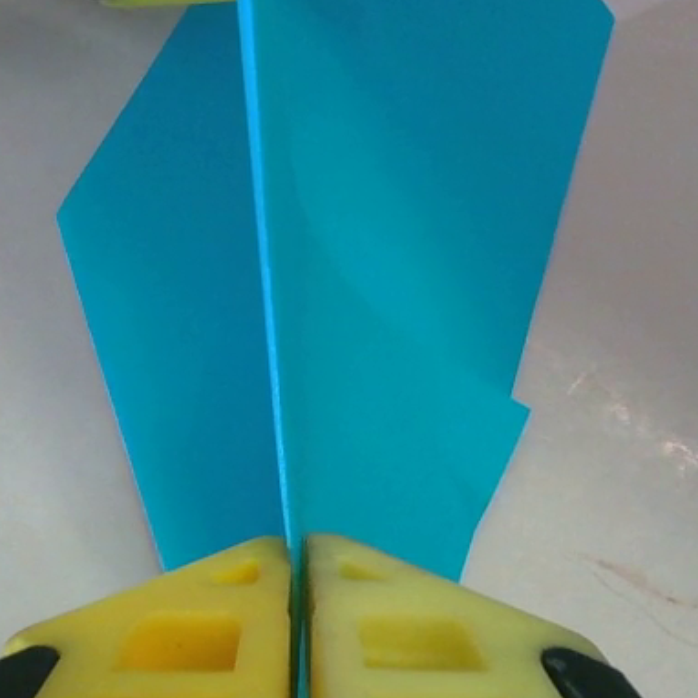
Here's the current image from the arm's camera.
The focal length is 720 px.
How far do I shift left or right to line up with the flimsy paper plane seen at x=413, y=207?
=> right 2.2 centimetres
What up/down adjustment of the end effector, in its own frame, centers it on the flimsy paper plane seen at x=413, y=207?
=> up 2.7 centimetres
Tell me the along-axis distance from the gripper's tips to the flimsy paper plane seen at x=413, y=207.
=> about 6.9 centimetres
